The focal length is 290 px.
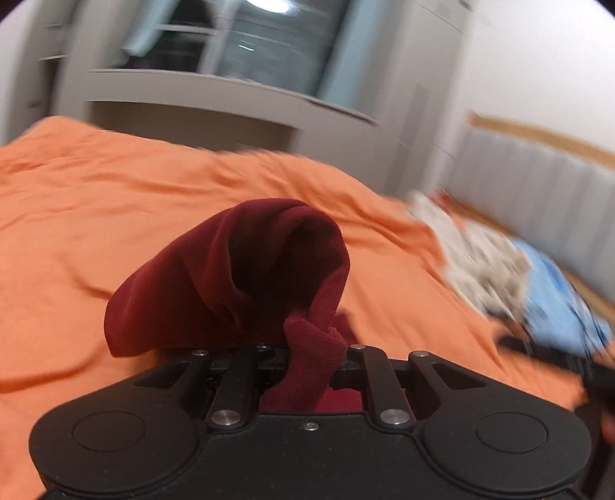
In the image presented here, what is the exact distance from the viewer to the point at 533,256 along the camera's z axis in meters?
0.678

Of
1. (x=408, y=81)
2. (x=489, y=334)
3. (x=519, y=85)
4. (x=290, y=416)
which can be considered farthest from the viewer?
(x=408, y=81)

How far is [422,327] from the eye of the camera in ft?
1.461

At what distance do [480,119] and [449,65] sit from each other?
742 mm

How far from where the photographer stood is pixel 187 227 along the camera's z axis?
0.563 meters

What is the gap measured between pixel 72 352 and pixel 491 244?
0.986 meters

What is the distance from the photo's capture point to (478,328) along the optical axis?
46.4cm

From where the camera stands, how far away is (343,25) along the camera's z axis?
196.9 centimetres

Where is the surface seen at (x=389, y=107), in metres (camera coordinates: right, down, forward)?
(0.520, -1.057, 1.675)

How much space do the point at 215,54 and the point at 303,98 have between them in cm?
102.0

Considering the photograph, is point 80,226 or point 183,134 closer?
point 80,226

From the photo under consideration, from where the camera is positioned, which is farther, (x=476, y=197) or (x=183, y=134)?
(x=183, y=134)

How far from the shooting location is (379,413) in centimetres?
6.1

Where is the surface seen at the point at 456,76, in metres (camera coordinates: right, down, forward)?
(1.096, -1.436, 1.635)

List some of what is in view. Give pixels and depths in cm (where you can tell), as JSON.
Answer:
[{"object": "orange bedsheet", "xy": [97, 207], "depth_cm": 51.9}, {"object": "dark red garment", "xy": [246, 270]}]

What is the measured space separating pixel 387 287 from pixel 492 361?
0.249 metres

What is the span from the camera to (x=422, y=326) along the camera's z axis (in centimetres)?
44.5

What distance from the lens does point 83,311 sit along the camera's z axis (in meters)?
0.285
